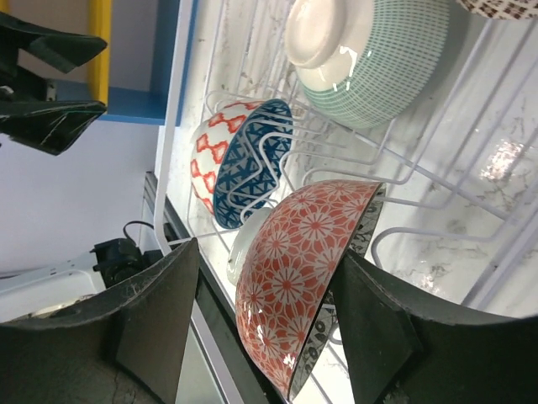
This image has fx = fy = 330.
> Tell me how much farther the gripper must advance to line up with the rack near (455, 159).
I'd say 7.5cm.
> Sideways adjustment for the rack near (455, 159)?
Estimate: 12.3cm to the right.
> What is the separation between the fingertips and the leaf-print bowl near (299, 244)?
Around 2.0cm, I'd say.
